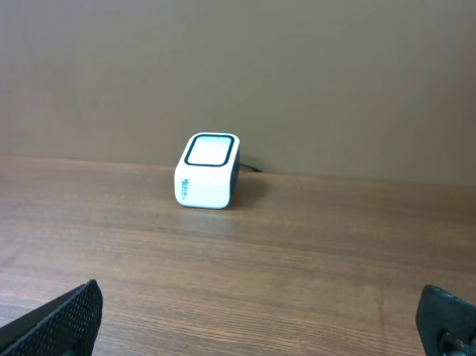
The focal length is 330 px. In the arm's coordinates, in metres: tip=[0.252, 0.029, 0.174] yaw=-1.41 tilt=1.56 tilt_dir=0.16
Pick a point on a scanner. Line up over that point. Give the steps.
Scanner: at (208, 170)
Spot straight below the gripper: below the picture
Gap right in the picture ≈ -0.079 m
Gap up in the picture ≈ 0.389 m
Picture right, in the arm's axes = (cos(yaw), sin(yaw)) = (cos(-1.41), sin(-1.41)) = (0.160, -0.987)
Picture up, in the arm's axes = (-sin(yaw), cos(yaw)) = (0.987, 0.160)
Move = gap right × picture right + gap up × picture up = -0.079 × (0.160, -0.987) + 0.389 × (0.987, 0.160) = (0.371, 0.140) m
Goal = tip + move = (0.252, 0.029) + (0.371, 0.140) = (0.623, 0.169) m
Distance to move = √(0.371² + 0.140²) = 0.397 m
Lined up before the move (within 0.02 m)? 0.397 ≥ 0.02, so no
